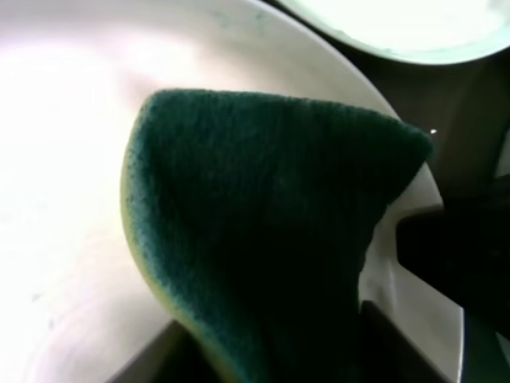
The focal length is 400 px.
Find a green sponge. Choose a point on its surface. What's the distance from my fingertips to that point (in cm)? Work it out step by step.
Where the fingertips would meet: pixel (279, 323), depth ~ 9.5 cm
Green sponge: pixel (264, 175), depth ~ 8.3 cm
Ahead = object depth - fingertip depth = 8.3 - 9.5 = -1.2 cm
Right of the fingertips ~ -0.3 cm
Down from the fingertips ~ -3.5 cm
Distance = sqrt(ahead**2 + right**2 + down**2) = sqrt((-1.2)**2 + (-0.3)**2 + (-3.5)**2) = 3.7 cm
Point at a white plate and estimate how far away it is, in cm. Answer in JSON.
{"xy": [38, 43], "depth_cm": 8.5}
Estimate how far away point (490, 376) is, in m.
0.162
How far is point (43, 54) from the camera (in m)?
0.087
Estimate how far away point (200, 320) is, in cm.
7.2
